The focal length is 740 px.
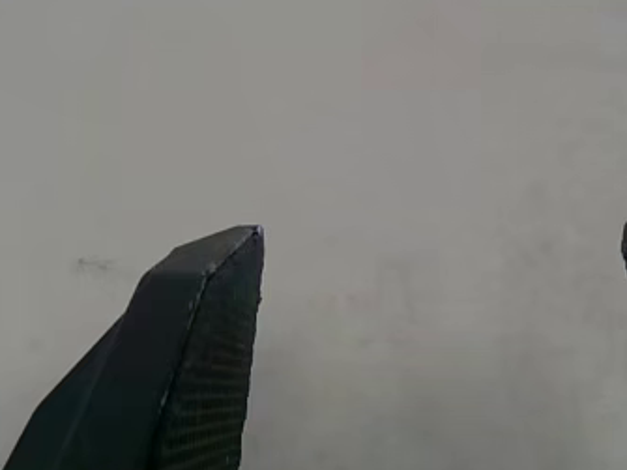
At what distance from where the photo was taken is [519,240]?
0.183 meters

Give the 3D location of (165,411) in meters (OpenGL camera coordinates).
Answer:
(-0.013, -0.015, -0.066)

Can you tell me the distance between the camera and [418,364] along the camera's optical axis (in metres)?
0.160

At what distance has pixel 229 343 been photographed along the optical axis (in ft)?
0.277

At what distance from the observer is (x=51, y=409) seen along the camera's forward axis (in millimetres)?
68

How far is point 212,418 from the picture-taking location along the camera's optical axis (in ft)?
0.254

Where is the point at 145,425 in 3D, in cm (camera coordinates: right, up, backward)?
(-1.4, -1.6, -6.4)

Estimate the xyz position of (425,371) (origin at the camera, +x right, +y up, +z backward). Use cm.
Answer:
(2.4, -2.9, -15.8)

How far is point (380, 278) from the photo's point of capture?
0.178 m

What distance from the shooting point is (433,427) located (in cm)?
14.9

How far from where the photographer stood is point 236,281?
0.291 feet

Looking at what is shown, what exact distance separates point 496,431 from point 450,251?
1.98 inches

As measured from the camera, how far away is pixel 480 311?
16.8 cm

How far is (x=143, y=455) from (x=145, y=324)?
1.5 centimetres
